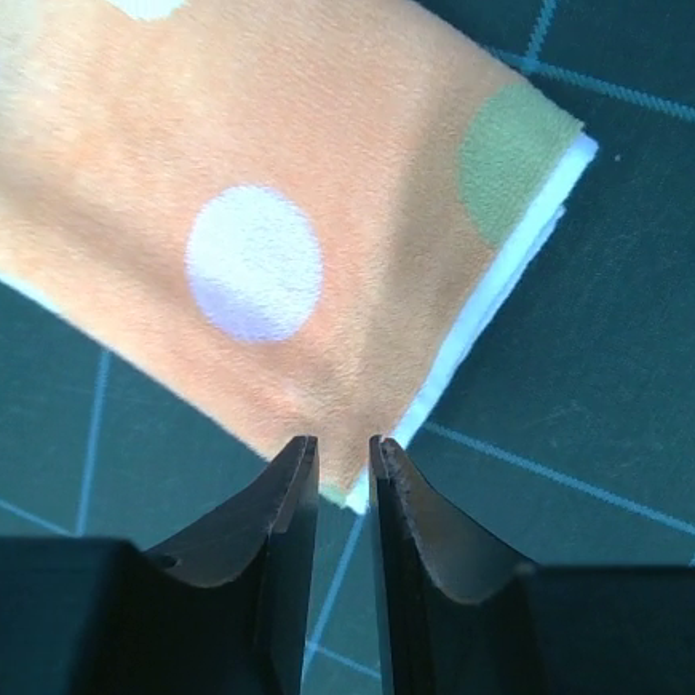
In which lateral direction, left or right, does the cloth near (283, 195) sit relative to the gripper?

Left

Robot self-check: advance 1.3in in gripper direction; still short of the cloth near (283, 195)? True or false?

True

